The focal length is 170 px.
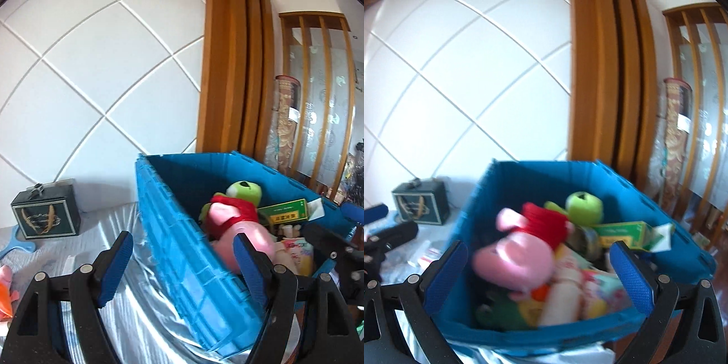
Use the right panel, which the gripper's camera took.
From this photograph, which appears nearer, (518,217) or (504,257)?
(504,257)

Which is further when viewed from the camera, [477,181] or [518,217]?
[477,181]

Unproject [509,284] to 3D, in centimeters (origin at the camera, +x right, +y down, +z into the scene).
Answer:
(-4.6, 13.2, 19.1)

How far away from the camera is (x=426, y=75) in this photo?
54.9cm

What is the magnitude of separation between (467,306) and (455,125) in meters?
0.74

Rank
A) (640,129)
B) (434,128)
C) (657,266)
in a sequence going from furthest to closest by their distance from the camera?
(640,129)
(434,128)
(657,266)

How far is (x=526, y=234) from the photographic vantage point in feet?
0.81

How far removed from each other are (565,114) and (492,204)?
581 mm

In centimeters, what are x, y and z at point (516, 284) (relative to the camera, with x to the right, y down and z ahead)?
(-3.7, 13.0, 19.0)

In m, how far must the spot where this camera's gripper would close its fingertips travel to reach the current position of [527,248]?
0.10

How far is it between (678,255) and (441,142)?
93.4 cm

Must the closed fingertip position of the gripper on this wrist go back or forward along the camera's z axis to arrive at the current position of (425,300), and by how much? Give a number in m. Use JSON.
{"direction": "back", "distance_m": 0.079}

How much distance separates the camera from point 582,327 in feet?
0.39

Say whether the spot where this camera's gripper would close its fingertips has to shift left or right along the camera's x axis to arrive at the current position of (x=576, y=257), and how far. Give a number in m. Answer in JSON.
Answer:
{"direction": "right", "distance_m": 0.061}

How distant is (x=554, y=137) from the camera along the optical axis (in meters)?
0.83

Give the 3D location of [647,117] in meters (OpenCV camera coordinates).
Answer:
(0.531, -0.343, 0.738)

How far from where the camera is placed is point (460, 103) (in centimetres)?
65.8

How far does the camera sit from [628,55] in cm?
59.2

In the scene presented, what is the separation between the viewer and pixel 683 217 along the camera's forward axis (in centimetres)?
107.9

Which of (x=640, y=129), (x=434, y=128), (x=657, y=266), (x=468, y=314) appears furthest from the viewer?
(x=640, y=129)

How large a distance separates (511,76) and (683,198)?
1380 mm

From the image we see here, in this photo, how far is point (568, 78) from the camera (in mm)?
731

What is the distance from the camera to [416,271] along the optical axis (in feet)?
1.36

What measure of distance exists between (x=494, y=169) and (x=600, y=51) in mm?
691

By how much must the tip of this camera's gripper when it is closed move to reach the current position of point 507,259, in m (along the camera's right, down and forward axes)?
(-0.041, 0.049, 0.061)

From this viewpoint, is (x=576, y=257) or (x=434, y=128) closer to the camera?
(x=576, y=257)

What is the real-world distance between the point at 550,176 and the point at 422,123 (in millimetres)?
653
